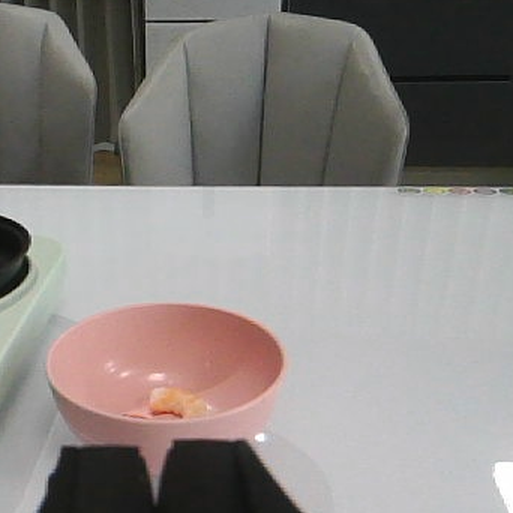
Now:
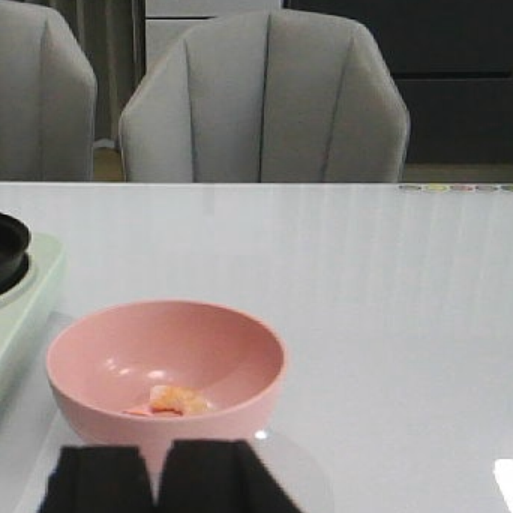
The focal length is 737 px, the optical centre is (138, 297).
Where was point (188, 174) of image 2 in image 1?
[187, 177]
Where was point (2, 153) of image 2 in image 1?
[2, 156]
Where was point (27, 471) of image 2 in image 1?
[28, 473]
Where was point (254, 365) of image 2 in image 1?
[254, 367]
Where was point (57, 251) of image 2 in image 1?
[57, 254]
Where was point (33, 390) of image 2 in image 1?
[34, 392]
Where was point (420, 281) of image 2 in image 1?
[420, 284]
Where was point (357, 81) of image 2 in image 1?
[356, 84]
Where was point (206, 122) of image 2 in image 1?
[205, 125]
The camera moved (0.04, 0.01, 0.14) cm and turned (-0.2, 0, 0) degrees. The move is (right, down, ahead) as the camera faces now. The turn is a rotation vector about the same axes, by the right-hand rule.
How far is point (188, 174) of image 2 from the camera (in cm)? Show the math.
Same point in image 1: (187, 177)
Lens distortion: small
With the camera's turn undone = (187, 177) rotated by (0.2, 0, 0) degrees = (187, 174)
Parallax in x = 187 − 188 = -1 px, too small to triangulate
Depth ≈ 131.7 cm
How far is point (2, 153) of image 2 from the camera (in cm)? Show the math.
Same point in image 1: (2, 156)
Lens distortion: small
With the camera's turn undone = (2, 156) rotated by (0.2, 0, 0) degrees = (2, 153)
Parallax in x = 2 − 2 = 0 px, too small to triangulate
Depth ≈ 180.7 cm
